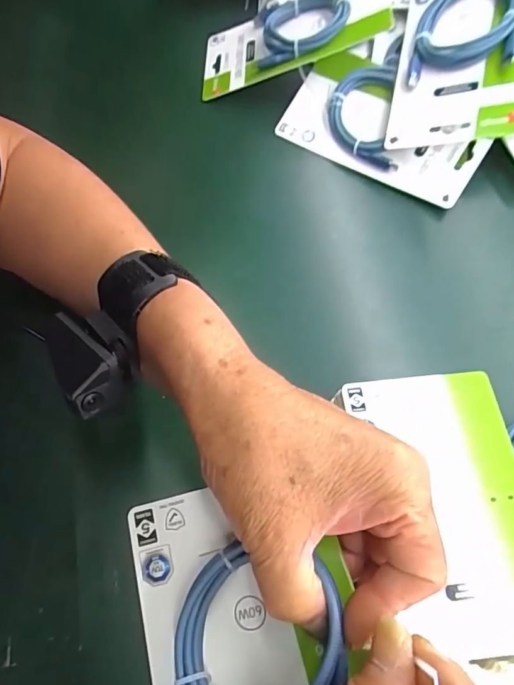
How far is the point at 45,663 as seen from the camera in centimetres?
22.9

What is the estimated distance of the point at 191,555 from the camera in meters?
0.205

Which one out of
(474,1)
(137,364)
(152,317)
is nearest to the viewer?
(152,317)

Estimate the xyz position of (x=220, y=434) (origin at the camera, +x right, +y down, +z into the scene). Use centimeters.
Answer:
(-1.5, 3.8, 17.3)

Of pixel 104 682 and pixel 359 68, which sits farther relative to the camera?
pixel 359 68

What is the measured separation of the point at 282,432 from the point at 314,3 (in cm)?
45.9

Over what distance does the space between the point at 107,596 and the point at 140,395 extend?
13.1cm

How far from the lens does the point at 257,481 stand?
0.544ft

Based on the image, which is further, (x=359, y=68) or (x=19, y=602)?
(x=359, y=68)

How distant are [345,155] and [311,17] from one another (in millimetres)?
136

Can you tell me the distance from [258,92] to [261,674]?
475 mm

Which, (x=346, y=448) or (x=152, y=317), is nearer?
(x=346, y=448)

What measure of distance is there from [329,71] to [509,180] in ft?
0.638

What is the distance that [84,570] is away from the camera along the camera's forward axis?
253mm

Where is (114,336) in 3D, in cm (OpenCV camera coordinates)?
(-7.5, -0.2, 22.9)

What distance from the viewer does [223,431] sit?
173 mm

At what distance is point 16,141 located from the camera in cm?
29.1

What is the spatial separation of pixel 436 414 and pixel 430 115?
0.265 m

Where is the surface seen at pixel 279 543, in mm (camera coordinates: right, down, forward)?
(8, 79, 163)

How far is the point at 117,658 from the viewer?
0.232 m

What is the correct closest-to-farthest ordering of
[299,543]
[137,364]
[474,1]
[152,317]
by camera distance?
[299,543] → [152,317] → [137,364] → [474,1]

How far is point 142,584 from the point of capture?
0.655 feet

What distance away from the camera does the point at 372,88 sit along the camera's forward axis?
1.450 feet
